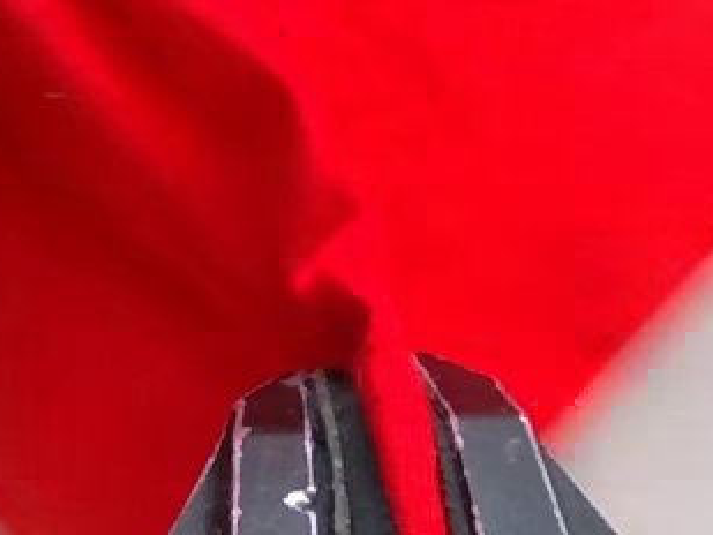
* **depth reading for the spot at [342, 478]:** 6.9 cm
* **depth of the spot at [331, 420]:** 7.5 cm
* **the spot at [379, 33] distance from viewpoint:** 13.8 cm
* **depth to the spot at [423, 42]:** 14.0 cm
